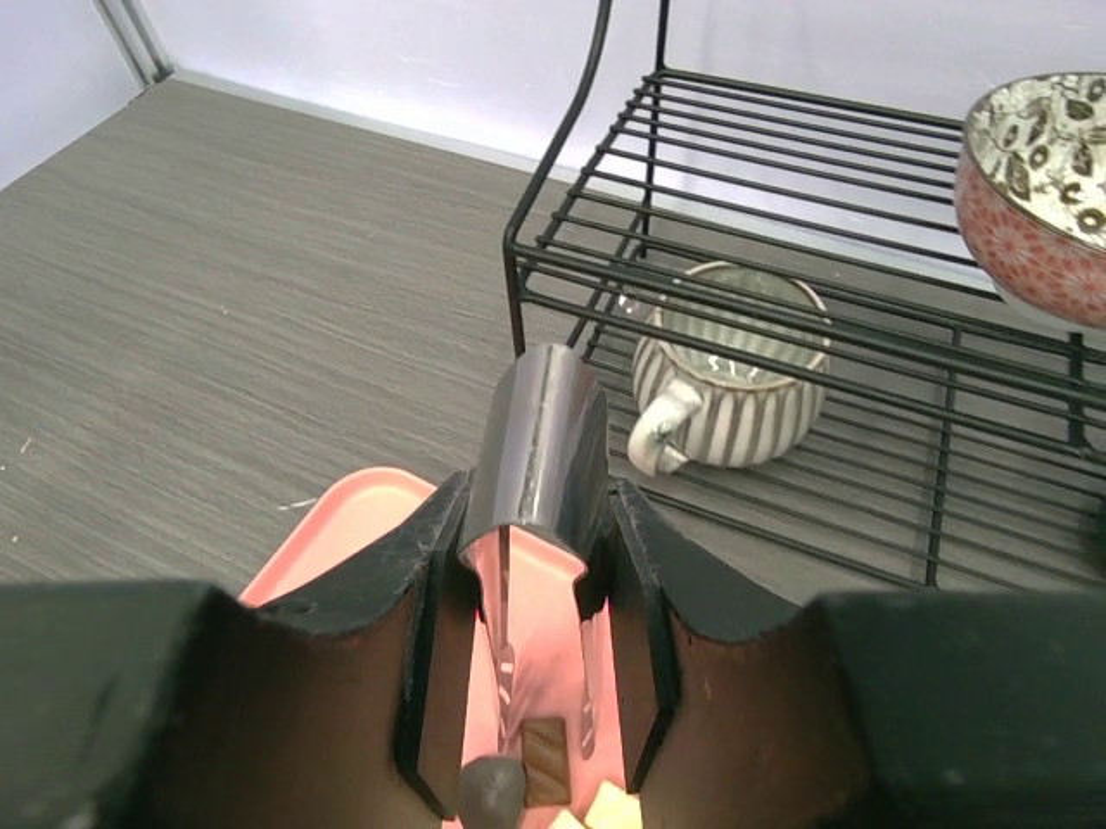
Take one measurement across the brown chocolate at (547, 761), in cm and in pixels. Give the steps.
Actual size ≈ 1.9 cm
Endpoints: (522, 764), (567, 760)
Apparent size = sqrt((567 - 522)^2 + (764 - 760)^2) = 45 px
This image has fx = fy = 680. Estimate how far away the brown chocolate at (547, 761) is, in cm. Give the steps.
Depth = focal length * actual size / apparent size = 680 * 1.9 / 45 = 28.7 cm
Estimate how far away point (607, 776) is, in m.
0.292
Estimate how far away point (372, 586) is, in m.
0.078
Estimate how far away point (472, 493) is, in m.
0.111
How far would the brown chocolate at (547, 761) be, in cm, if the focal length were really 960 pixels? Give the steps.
Depth = focal length * actual size / apparent size = 960 * 1.9 / 45 = 40.5 cm
